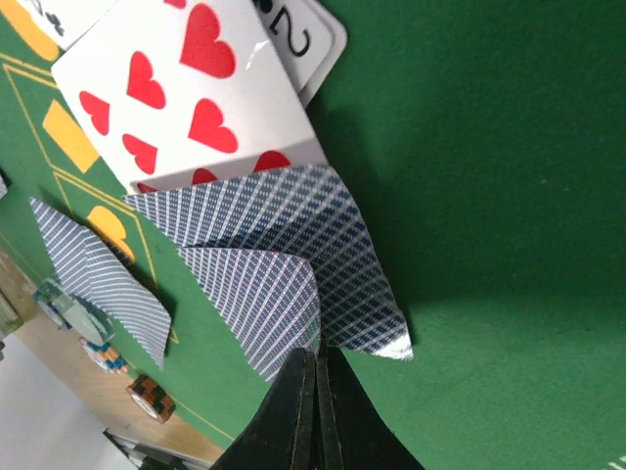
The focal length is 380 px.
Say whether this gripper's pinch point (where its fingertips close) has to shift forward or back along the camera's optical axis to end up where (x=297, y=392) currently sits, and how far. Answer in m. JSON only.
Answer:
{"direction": "back", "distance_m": 0.026}

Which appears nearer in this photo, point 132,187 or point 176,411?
point 132,187

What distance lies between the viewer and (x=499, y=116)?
6.0 cm

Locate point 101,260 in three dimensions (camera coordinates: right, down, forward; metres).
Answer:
(-0.104, 0.012, 0.186)

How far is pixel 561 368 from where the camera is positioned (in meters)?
0.081

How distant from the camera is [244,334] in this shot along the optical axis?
13.8cm

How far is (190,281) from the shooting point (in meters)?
0.154

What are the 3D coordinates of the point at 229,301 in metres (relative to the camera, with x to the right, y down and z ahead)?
(-0.029, 0.022, 0.128)

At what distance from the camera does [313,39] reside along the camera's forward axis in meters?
0.068

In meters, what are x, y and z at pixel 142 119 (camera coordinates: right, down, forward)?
(-0.046, -0.031, 0.100)

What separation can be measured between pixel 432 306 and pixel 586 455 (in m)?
0.052

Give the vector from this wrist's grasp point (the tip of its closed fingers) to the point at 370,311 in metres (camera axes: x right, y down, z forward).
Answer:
(0.014, -0.014, 0.002)

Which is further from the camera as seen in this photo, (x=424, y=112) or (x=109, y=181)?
(x=109, y=181)

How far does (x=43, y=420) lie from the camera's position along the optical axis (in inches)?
27.19

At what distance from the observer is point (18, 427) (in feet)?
2.184

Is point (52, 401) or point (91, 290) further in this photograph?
point (52, 401)

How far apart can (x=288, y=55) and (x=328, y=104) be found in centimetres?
1.2

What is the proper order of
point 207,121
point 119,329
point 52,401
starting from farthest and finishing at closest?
point 52,401
point 119,329
point 207,121

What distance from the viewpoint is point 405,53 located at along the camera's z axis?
6.3 centimetres

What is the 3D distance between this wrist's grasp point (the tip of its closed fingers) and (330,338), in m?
0.014

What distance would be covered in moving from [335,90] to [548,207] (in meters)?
0.043

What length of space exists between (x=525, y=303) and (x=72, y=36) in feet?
0.429

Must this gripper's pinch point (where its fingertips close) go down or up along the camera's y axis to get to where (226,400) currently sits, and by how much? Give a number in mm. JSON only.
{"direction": "down", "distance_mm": 61}

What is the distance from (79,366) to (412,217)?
52.1 cm

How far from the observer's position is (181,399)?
0.893 ft

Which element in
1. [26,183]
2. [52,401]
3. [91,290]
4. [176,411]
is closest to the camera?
[26,183]

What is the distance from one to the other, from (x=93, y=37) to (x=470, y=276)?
10.6 cm
